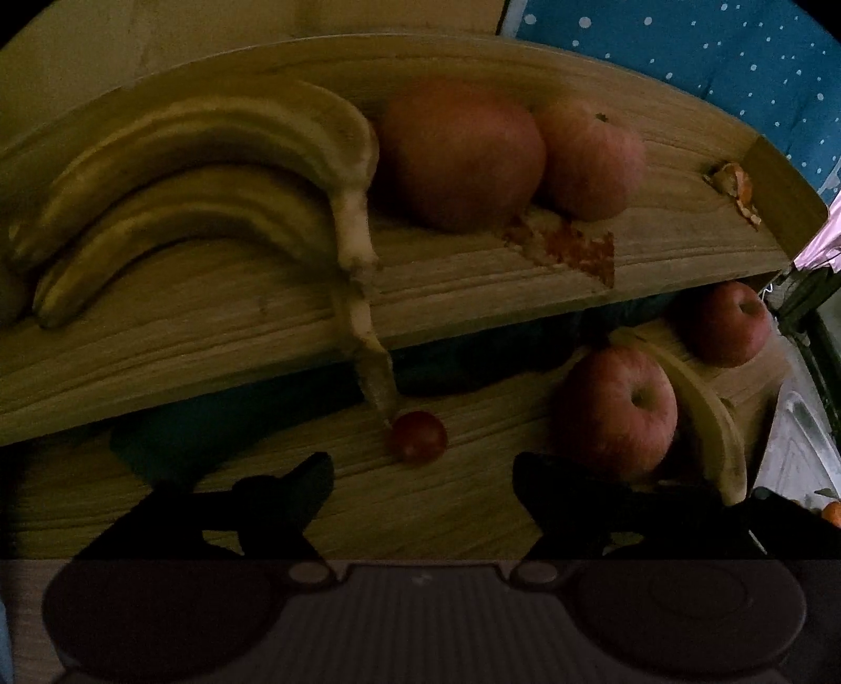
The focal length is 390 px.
(1) If the apple slid sideways at a constant speed, which way, left or right, would get it out of the photo later? Return JSON.
Solution: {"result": "left"}
(2) If the apple were stacked directly on top of the small red tomato at (419,437), which way would the apple have to shift sideways in the image: left or right? Return JSON.
Solution: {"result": "left"}
(3) In a frame centered on the small red tomato at (419,437) with image x pointing right, is the x coordinate of the banana positive or negative? Return JSON.
Solution: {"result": "positive"}
(4) Starting from the middle of the photo, should the arm slide left or right to avoid the banana? Return JSON.
Solution: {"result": "left"}
